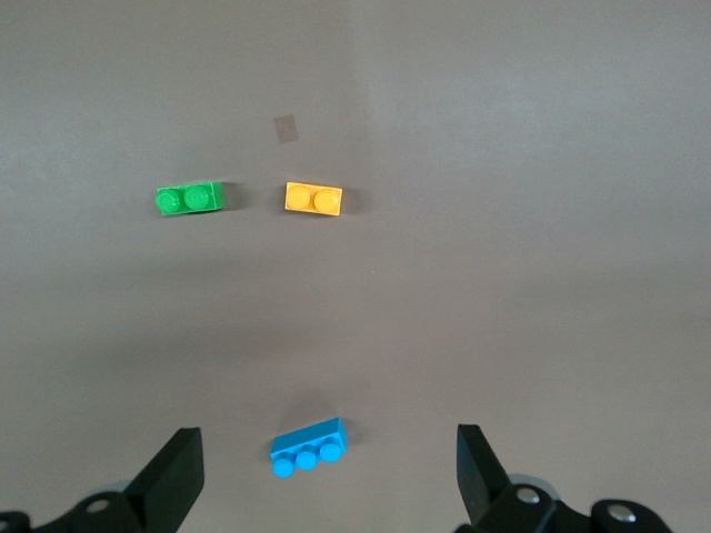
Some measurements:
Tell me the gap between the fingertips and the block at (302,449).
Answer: 42.2 centimetres
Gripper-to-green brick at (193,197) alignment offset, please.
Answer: Left 17.1 centimetres; up 11.6 centimetres
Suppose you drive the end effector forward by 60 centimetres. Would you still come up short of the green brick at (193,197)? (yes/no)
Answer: No
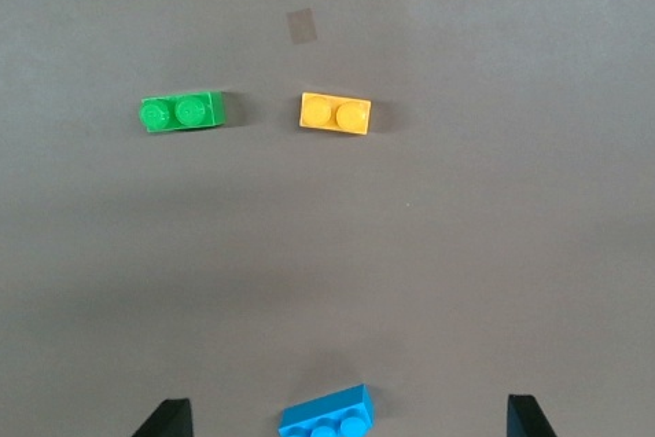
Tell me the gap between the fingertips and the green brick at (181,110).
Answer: 37.6 centimetres
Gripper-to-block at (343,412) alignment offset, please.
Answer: Left 3.4 centimetres; down 18.6 centimetres
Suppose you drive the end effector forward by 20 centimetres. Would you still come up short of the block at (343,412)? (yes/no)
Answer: Yes
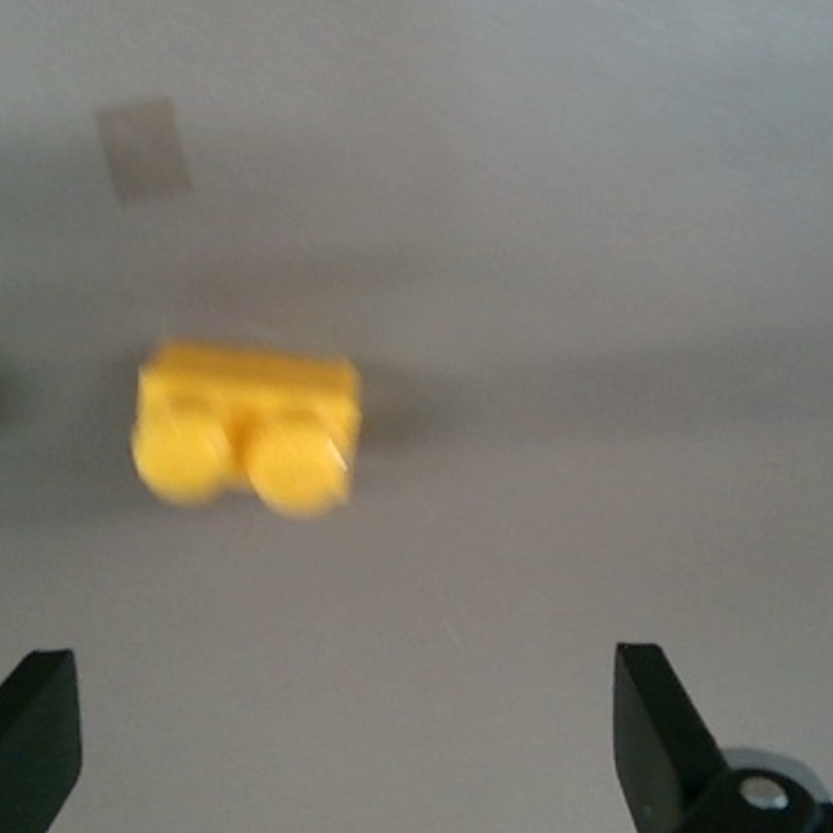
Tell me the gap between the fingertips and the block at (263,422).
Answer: 11.3 centimetres
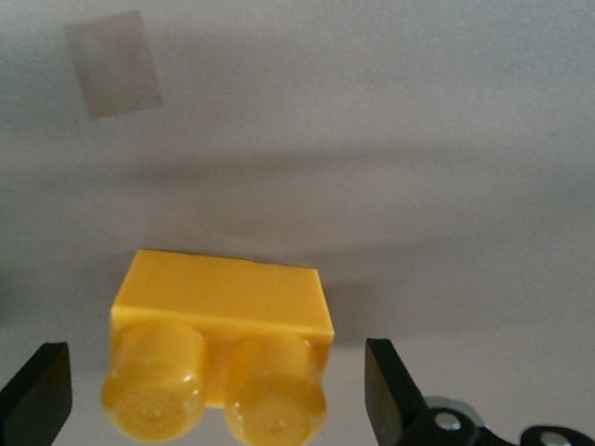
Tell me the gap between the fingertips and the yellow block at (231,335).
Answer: 2.4 centimetres
